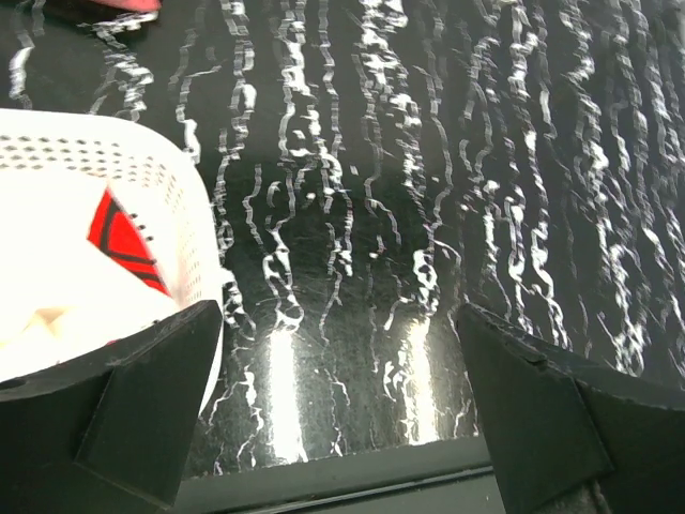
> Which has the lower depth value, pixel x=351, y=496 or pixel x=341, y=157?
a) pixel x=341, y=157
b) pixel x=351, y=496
b)
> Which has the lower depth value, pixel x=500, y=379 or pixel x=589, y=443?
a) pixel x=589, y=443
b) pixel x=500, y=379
a)
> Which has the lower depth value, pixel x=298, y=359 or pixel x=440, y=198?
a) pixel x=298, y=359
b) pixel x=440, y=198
a)
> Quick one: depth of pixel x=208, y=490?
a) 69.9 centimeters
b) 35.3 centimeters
b)
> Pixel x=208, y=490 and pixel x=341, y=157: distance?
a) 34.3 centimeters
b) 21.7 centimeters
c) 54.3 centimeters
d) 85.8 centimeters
a)
